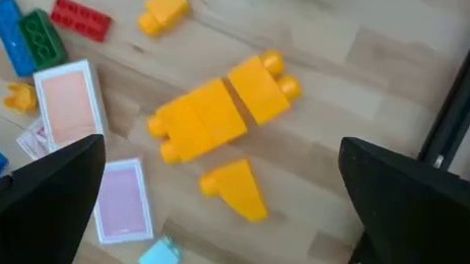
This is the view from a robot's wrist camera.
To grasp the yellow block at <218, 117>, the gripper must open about 6.5 cm.
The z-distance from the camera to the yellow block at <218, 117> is 34.3 cm.
